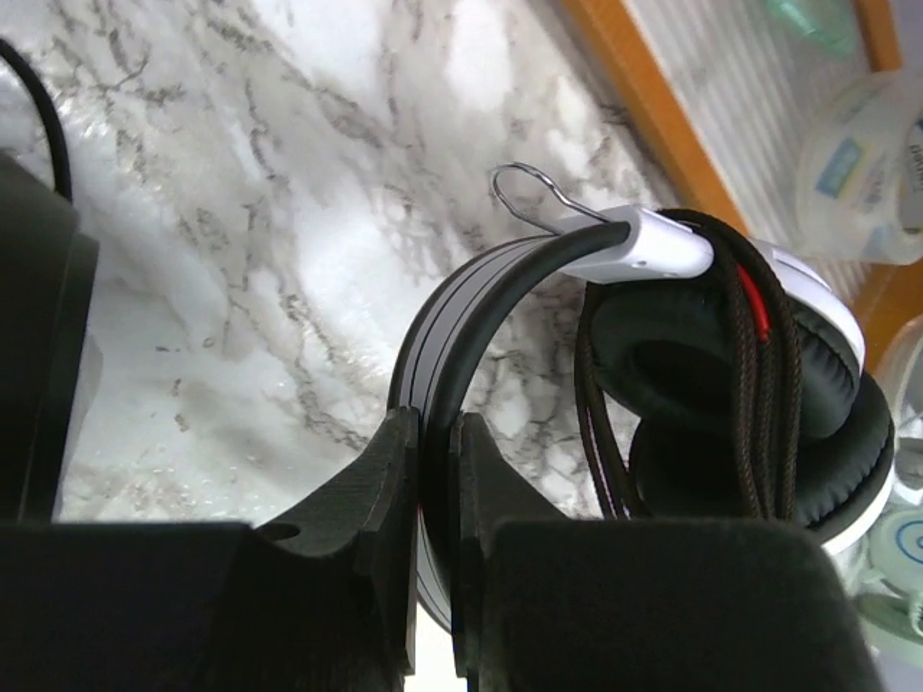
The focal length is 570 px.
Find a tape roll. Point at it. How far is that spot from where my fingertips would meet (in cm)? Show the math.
Where the fingertips would meet: at (440, 424), depth ≈ 14.9 cm
Tape roll: at (860, 172), depth ≈ 30.3 cm
Forward = object depth - fingertip depth = 30.3 - 14.9 = 15.4 cm
Right of the fingertips ≈ 22.0 cm
Down from the fingertips ≈ -11.7 cm
Straight-line distance = √(forward² + right² + down²) = √(15.4² + 22.0² + (-11.7)²) = 29.3 cm
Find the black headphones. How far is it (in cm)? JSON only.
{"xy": [658, 332], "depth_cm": 19.2}
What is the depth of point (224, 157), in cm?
17.6
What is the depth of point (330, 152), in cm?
19.4
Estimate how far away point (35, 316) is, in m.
0.086
